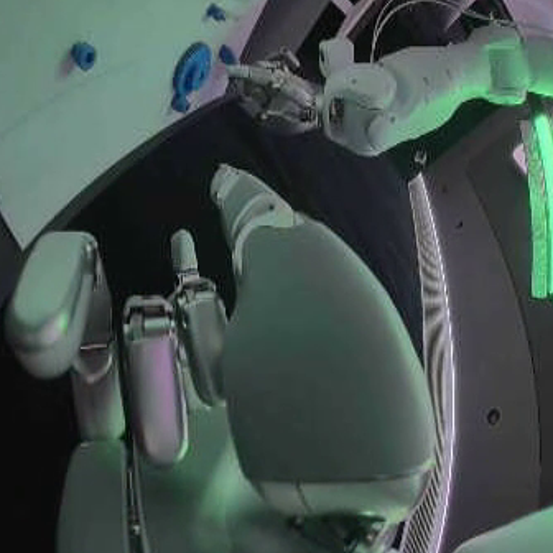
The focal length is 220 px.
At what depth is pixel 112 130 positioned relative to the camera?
0.170 meters

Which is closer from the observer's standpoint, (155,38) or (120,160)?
(155,38)

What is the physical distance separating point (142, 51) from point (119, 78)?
28 millimetres

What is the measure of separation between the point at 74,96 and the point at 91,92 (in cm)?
1.7

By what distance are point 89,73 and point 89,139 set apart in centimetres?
6.4

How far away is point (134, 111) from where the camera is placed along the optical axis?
0.599 feet

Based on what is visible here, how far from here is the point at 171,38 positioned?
0.155m

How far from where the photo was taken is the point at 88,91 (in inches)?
4.25

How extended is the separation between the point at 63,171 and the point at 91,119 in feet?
0.156

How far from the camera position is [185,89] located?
223 mm

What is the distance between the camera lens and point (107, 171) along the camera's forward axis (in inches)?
8.18

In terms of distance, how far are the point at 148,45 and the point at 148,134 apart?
0.404 ft

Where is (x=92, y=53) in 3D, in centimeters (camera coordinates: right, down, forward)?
(-10.4, -10.9, 7.7)

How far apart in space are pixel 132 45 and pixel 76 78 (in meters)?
0.055

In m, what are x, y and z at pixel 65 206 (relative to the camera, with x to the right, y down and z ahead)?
(-0.220, -0.061, 0.162)

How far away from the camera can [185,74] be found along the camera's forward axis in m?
0.205

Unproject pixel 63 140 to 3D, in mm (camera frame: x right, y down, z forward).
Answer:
(-168, -90, 113)

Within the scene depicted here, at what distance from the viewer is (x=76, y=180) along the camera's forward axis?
0.159 metres

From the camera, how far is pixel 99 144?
16.3 centimetres
